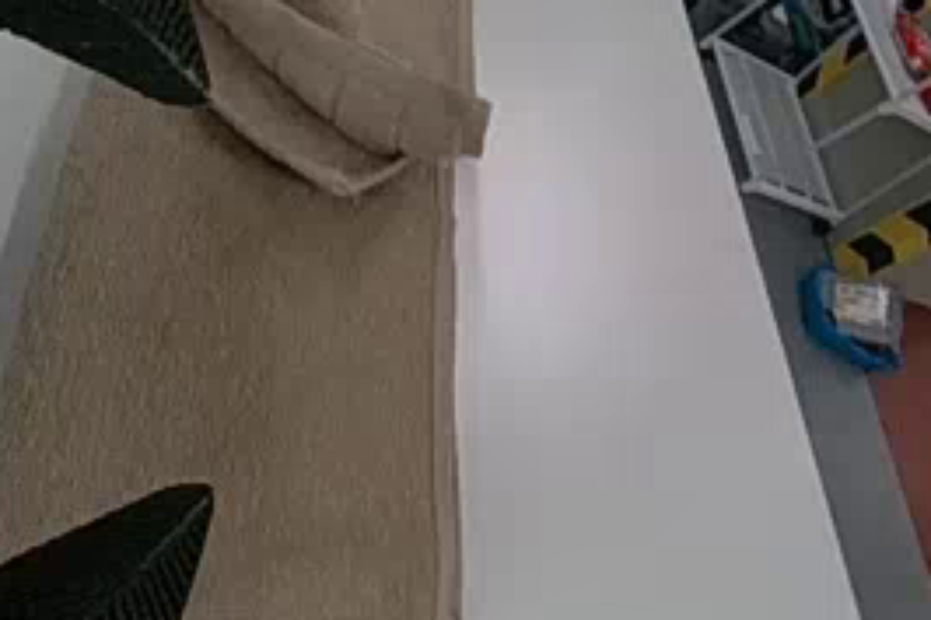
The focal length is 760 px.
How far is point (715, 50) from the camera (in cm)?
231.1
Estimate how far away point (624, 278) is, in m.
0.44
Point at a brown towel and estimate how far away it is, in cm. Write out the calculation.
Pixel: (236, 355)
Edges: (37, 269), (450, 286)
Size in pixels = sqrt((450 - 37)^2 + (286 - 269)^2) = 413 px
True size ≈ 16.0 cm
Distance from the camera = focal length * true size / size in pixels = 760 * 16.0 / 413 = 29.4 cm
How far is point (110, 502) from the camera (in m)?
0.24
